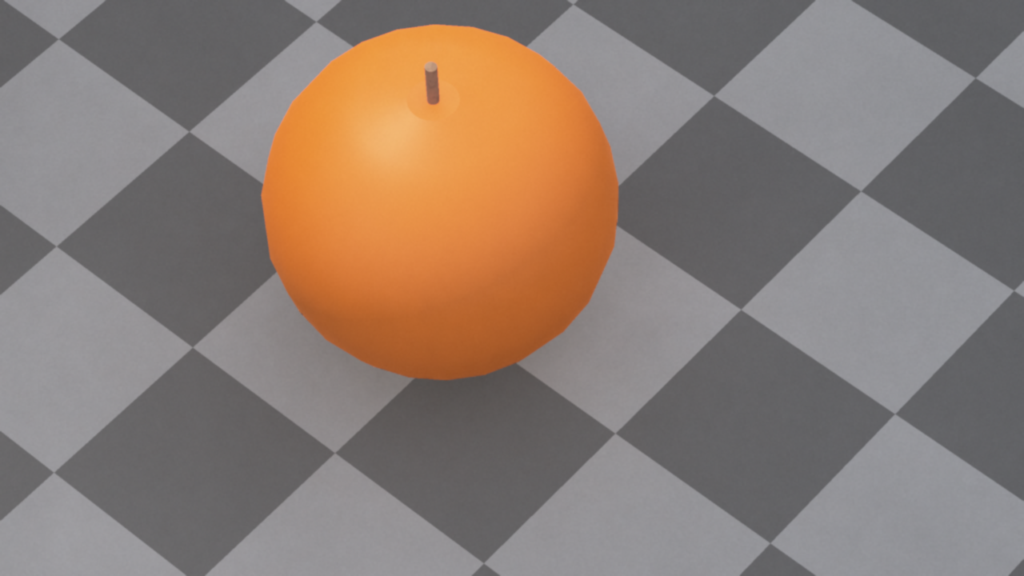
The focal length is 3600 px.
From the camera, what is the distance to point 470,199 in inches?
27.09

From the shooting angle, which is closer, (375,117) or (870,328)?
(375,117)

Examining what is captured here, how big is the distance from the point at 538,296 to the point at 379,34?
0.373 feet

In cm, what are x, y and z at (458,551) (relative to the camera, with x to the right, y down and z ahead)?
(-1.1, 5.2, 71.3)

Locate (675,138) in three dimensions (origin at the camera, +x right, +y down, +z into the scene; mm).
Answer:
(35, -32, 772)

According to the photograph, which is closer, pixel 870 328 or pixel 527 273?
pixel 527 273

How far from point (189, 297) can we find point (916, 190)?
15.5 centimetres

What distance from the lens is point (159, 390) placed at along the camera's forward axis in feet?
2.42

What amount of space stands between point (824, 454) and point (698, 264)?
53 millimetres

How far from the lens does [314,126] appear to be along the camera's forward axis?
0.70m

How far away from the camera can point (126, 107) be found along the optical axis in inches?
30.75

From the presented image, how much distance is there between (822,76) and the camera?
2.561ft

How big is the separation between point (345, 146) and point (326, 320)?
0.120ft

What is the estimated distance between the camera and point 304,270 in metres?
0.70

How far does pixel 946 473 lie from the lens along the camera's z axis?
28.37 inches

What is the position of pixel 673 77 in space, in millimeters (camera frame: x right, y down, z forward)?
(35, -46, 782)

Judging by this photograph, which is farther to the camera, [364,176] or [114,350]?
[114,350]

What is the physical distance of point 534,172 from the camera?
693mm

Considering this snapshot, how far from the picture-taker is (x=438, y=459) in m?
0.73

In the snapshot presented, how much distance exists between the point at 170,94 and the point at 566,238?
0.408ft

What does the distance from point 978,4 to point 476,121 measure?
0.15m
